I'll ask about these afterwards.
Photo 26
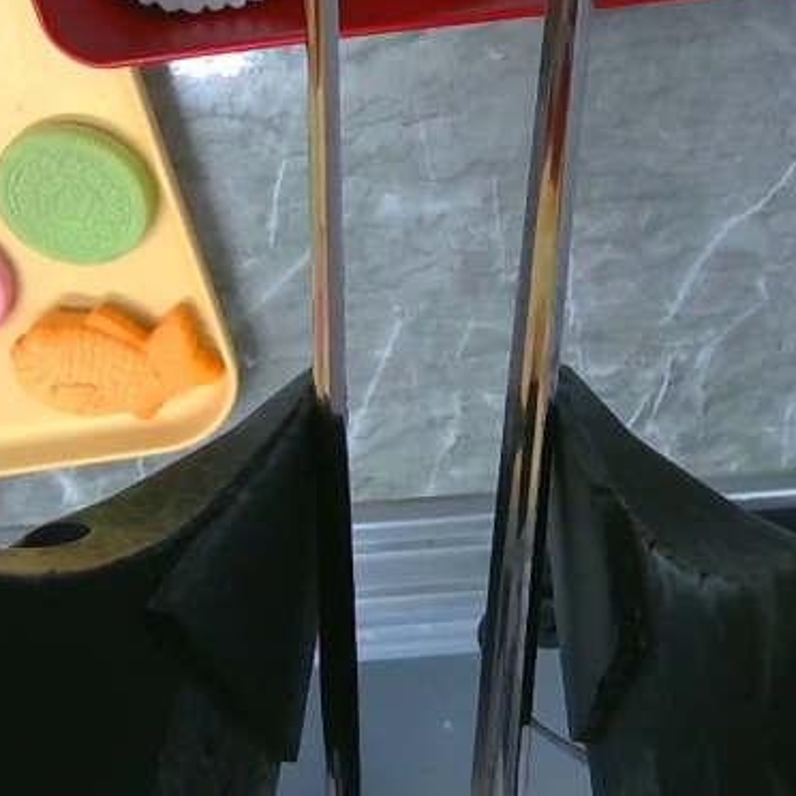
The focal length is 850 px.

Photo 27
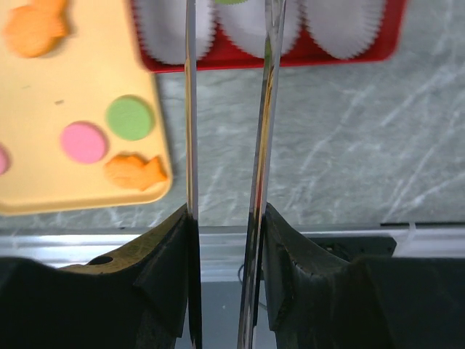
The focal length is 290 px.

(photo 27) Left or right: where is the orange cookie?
Left.
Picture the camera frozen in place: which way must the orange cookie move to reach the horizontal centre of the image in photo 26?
Right.
